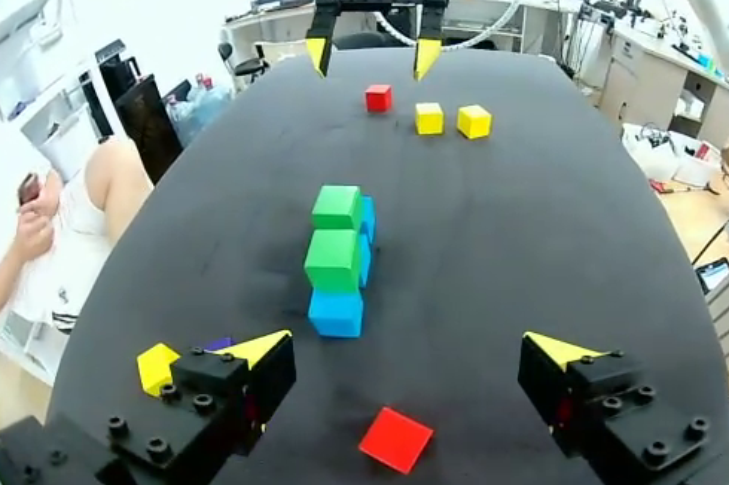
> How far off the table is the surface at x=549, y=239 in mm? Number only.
0
